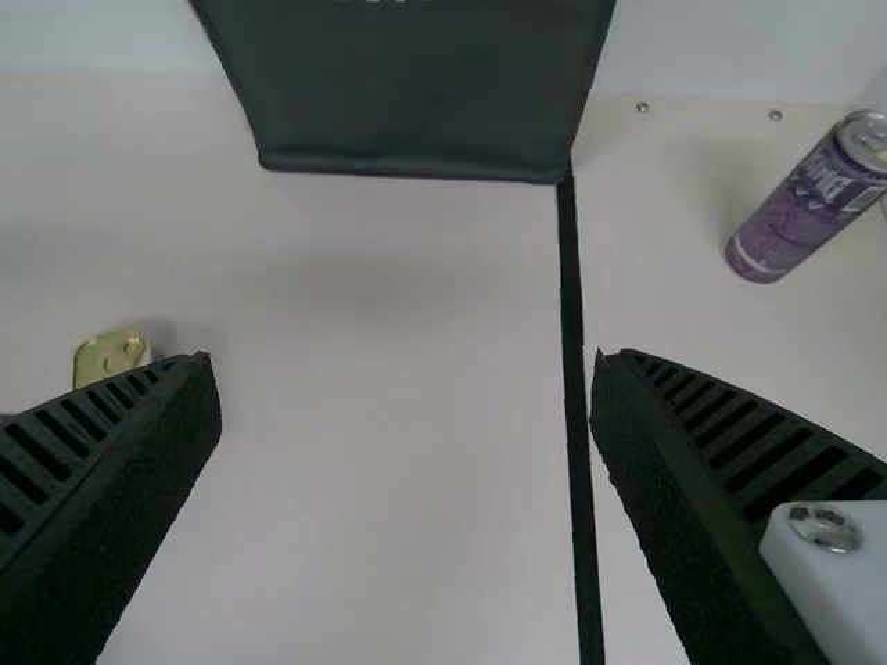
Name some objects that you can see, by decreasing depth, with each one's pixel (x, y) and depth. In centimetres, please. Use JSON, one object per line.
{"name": "black fabric bag", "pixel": [452, 89], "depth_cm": 44.1}
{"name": "gold can", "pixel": [99, 358], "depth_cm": 40.3}
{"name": "purple beverage can", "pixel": [844, 173], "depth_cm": 36.4}

